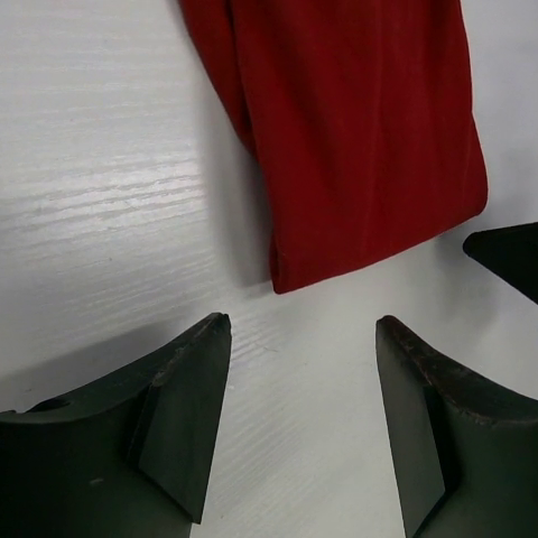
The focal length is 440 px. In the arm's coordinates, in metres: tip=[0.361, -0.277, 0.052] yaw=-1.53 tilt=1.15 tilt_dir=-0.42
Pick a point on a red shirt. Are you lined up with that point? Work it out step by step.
Red shirt: pixel (352, 122)
Going straight down, the gripper lands at: (237, 320)
Gap right in the picture ≈ 0.042 m
Gap up in the picture ≈ 0.086 m
Picture right, in the arm's axes = (cos(yaw), sin(yaw)) = (cos(-1.53), sin(-1.53)) = (0.041, -0.999)
Picture up, in the arm's axes = (-sin(yaw), cos(yaw)) = (0.999, 0.041)
Move = gap right × picture right + gap up × picture up = 0.042 × (0.041, -0.999) + 0.086 × (0.999, 0.041) = (0.088, -0.038) m
Target = tip + move = (0.361, -0.277) + (0.088, -0.038) = (0.449, -0.315) m
Length of the move = √(0.088² + (-0.038)²) = 0.096 m
Lined up (within 0.02 m)? 0.096 ≥ 0.02, so no
